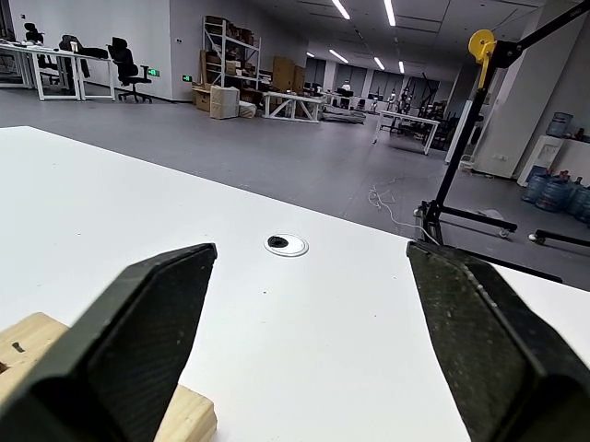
- depth at the spot at 423,231 (cm): 224.3
- the spot at 279,416 distance from lens (cm): 17.8
- farther from camera (the spot at 297,378 vs the spot at 101,199): spot at 101,199
- sensor-to-spot at 16,270 distance (cm): 25.0
- the spot at 361,424 camera range (cm): 18.2
- the spot at 474,274 camera depth (cm): 6.6
- the spot at 474,274 / the spot at 361,424 distance (cm): 16.3
